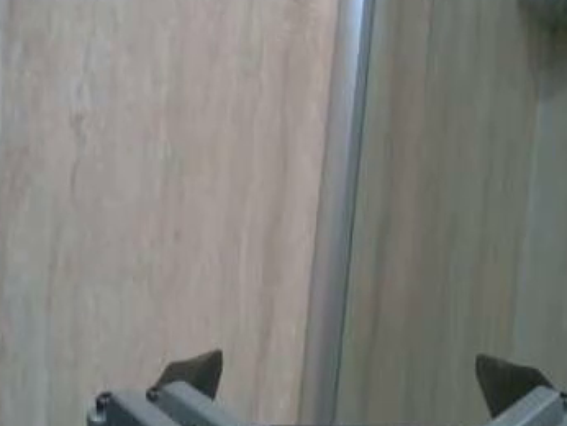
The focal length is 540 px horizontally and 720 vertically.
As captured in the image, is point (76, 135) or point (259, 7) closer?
point (76, 135)

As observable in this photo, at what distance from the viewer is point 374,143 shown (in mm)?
720

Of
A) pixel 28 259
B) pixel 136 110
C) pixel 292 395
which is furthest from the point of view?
pixel 292 395

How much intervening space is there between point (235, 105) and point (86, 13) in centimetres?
18.3

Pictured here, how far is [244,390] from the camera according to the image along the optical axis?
672 mm

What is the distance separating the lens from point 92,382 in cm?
53.7

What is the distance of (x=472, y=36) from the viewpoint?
622mm

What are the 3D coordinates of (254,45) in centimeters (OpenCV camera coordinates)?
(-3.4, -15.2, 64.4)

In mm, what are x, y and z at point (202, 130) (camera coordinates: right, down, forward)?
(-89, -70, 602)

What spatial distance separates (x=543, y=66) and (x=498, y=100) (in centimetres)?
5.7

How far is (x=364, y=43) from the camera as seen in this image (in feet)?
2.38

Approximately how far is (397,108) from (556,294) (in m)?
0.26

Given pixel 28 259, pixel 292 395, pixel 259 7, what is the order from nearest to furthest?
1. pixel 28 259
2. pixel 259 7
3. pixel 292 395

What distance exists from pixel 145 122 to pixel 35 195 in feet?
0.39

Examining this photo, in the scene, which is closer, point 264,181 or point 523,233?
point 523,233

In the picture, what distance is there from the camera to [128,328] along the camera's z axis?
559 mm

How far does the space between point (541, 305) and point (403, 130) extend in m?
0.24

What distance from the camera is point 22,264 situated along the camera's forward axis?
0.48 metres

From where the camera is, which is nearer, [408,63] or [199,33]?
[199,33]

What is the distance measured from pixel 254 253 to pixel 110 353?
7.59 inches

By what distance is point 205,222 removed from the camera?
2.010 feet

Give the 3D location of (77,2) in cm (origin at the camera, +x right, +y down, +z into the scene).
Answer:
(-18.7, -14.5, 49.9)

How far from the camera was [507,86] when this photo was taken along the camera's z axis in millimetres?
604
